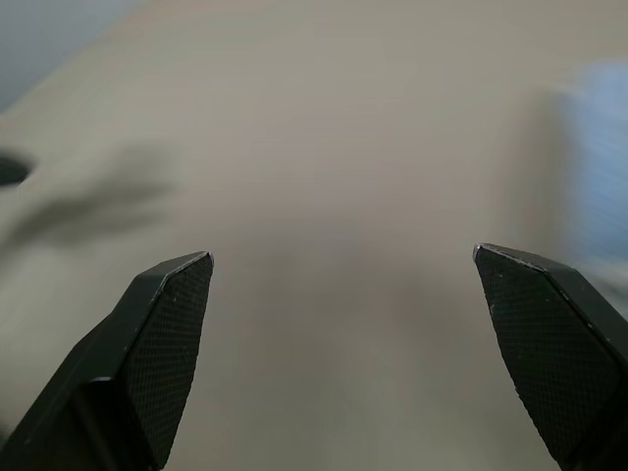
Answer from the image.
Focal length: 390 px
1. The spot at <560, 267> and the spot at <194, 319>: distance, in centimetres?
Around 7.8 cm.
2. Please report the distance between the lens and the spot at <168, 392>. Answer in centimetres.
Around 7.2 cm.
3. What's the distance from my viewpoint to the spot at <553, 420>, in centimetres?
Around 7.0 cm.
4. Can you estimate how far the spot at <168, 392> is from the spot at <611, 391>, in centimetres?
Around 7.3 cm.
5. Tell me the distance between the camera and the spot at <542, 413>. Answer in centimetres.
Around 7.4 cm.
